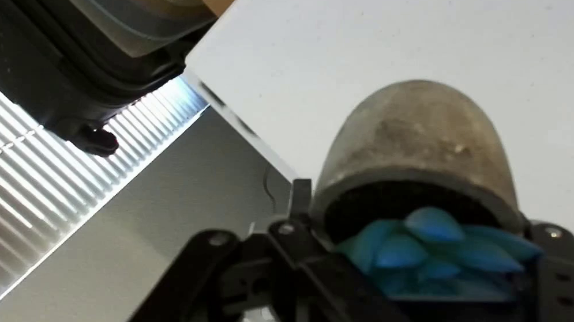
Give an estimate of the distance between the flowerpot at (418, 131) and the spot at (164, 283). Tell me briefly.
=> 7.4 cm
Okay, the spot at (505, 85) versus the blue-green succulent at (439, 252): which one's closer to the camera? Tell me briefly.
=> Should be the blue-green succulent at (439, 252).
Estimate depth: the spot at (11, 306). Answer in a sentence.
=> The spot at (11, 306) sits about 52.3 cm away.
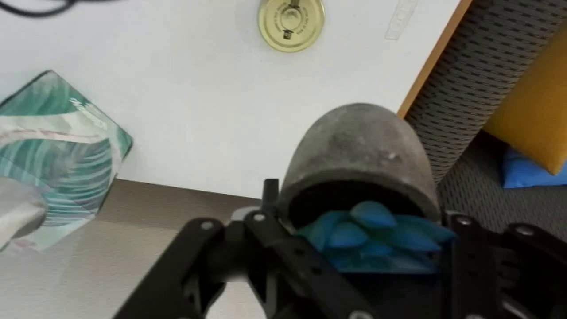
Give an estimate of the distance between the spot at (352, 212) and the blue succulent at (376, 243). Tell me briefly.
=> 1.3 cm
Okay, the spot at (81, 138) versus the spot at (322, 245): which one's closer to the camera? Tell me briefly.
=> Should be the spot at (322, 245).
Estimate depth: the spot at (381, 162). Answer in a sentence.
=> The spot at (381, 162) sits about 11.0 cm away.
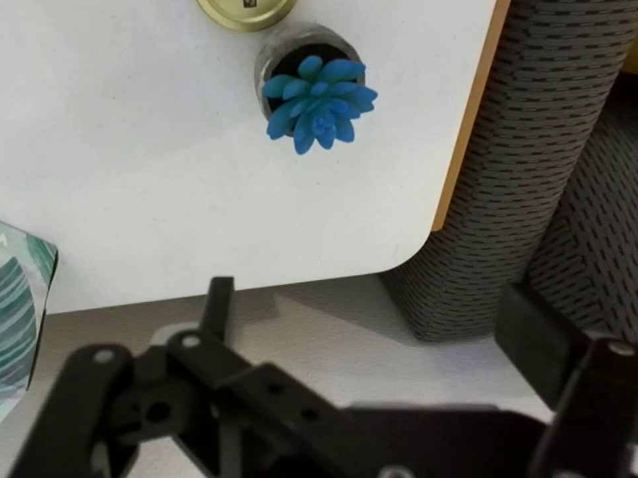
Give an estimate of the distance between the spot at (444, 232) and the pot at (275, 56). Tell me briefly.
=> 35.5 cm
Okay, the pot at (275, 56) versus the spot at (444, 232): which one's closer to the camera? Tell me briefly.
=> Should be the pot at (275, 56).
Estimate depth: the spot at (258, 145). Answer in a sentence.
=> The spot at (258, 145) sits about 34.5 cm away.
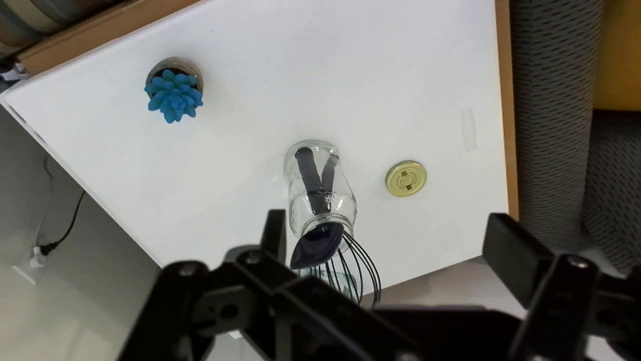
Give an estimate of the distance between the spot at (501, 152) and the spot at (490, 80). Tell me briefly.
=> 12.8 cm
Okay, the spot at (541, 206) versus the spot at (326, 344): which one's closer to the camera? Tell me briefly.
=> Should be the spot at (326, 344).
Estimate depth: the spot at (501, 152). Answer in a sentence.
=> The spot at (501, 152) sits about 58.3 cm away.
